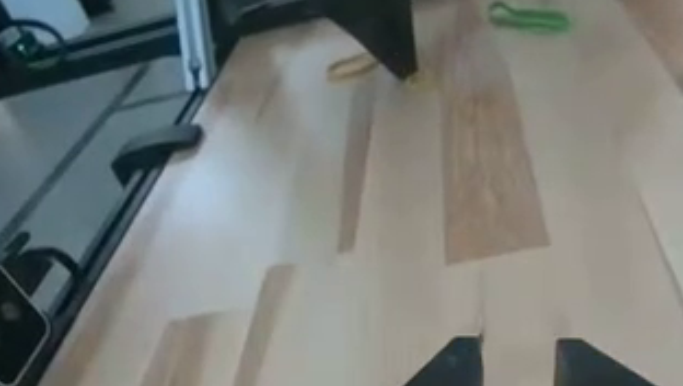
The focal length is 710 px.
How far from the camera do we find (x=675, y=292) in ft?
0.817

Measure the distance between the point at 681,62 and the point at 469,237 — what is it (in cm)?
18.5

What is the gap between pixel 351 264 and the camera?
0.331 metres

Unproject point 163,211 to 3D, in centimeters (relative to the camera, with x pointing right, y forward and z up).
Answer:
(-10.2, 43.6, -1.2)

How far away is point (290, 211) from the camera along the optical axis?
390mm

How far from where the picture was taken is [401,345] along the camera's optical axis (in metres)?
0.274

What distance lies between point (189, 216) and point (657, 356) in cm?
27.5

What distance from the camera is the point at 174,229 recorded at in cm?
41.3

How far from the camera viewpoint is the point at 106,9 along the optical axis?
14.083 ft

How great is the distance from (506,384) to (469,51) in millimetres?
312

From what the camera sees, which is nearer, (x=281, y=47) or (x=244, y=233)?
(x=244, y=233)

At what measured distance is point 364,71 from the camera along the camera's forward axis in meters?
0.528

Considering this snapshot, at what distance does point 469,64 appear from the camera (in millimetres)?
481

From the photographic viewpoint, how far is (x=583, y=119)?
376 millimetres

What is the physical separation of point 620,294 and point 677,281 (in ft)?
0.072

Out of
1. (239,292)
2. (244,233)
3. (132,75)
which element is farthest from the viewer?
(132,75)

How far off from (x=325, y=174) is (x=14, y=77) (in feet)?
1.477

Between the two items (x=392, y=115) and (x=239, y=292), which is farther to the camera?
(x=392, y=115)

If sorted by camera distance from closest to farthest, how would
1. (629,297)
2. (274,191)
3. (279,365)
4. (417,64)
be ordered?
(629,297) < (279,365) < (274,191) < (417,64)

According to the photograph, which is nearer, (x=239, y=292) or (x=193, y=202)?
(x=239, y=292)

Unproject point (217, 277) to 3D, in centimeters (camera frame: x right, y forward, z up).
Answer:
(-5.9, 35.7, -4.1)

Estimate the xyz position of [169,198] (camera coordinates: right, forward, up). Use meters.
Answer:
(-0.100, 0.447, -0.004)

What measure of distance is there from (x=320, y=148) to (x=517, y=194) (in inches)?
5.76
